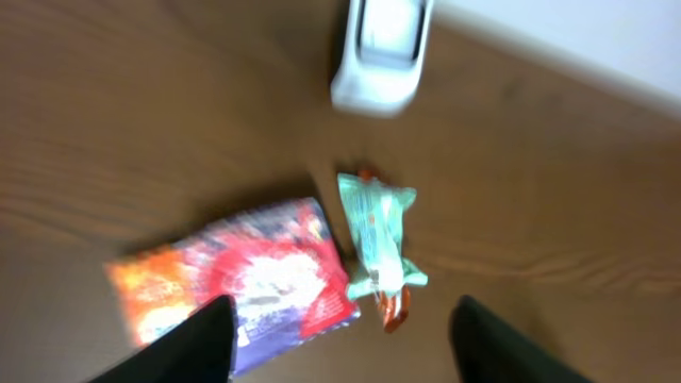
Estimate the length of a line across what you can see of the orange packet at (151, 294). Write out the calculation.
True size ≈ 5.7 cm
Opposite edges: (122, 306), (187, 280)
Size in the image = √((187 − 122)² + (306 − 280)²) = 70 px
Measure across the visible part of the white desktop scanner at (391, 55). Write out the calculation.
True size ≈ 8.9 cm
Opposite edges: (341, 47), (422, 61)
Size in the image = √((422 − 341)² + (61 − 47)²) = 82 px
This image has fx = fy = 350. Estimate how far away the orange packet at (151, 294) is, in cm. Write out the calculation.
Distance from the camera = focal length × true size ÷ size in the image = 350 × 5.7 ÷ 70 = 28.5 cm
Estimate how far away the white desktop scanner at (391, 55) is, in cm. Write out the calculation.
Distance from the camera = focal length × true size ÷ size in the image = 350 × 8.9 ÷ 82 = 38.0 cm
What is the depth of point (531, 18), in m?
0.49
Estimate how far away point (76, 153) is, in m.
0.31
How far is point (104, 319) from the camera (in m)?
0.30
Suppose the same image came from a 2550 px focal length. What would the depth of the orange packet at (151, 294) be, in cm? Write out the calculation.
Distance from the camera = focal length × true size ÷ size in the image = 2550 × 5.7 ÷ 70 = 207.6 cm
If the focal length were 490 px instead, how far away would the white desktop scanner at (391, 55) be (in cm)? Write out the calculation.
Distance from the camera = focal length × true size ÷ size in the image = 490 × 8.9 ÷ 82 = 53.2 cm
